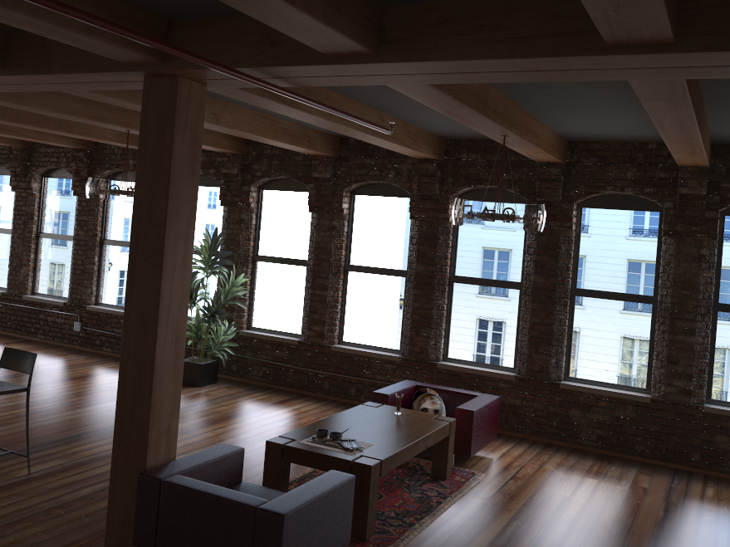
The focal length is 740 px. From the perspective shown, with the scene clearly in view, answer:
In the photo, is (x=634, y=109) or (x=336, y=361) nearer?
(x=634, y=109)

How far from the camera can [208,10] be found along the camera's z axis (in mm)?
4171

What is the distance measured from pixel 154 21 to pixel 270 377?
21.0ft

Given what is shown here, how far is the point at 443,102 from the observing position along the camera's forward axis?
5.02 m

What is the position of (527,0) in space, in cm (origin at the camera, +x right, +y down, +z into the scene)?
(79, -132, 347)

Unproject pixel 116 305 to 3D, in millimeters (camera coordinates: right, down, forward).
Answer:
(-3863, 485, 11533)

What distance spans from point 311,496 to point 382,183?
18.3ft

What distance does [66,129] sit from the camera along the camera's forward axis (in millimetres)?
9190

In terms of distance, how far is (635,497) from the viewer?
22.1 ft

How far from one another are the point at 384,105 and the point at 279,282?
13.0ft

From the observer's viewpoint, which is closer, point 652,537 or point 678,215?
point 652,537

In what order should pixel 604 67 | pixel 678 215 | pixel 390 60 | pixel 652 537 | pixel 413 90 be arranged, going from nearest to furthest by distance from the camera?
pixel 604 67 → pixel 390 60 → pixel 413 90 → pixel 652 537 → pixel 678 215

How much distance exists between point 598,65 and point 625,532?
397cm

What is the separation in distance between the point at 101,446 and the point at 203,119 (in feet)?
11.9

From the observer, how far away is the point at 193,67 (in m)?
4.39

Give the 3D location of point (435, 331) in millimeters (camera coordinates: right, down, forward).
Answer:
(858, 702, 8994)

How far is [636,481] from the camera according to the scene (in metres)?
7.24

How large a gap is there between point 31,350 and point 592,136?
863cm

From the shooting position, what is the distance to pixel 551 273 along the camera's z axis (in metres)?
8.32

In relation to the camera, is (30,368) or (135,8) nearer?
(135,8)

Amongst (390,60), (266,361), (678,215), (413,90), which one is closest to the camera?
(390,60)

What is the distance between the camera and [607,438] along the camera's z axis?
26.5 ft

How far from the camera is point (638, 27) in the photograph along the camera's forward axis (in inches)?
118
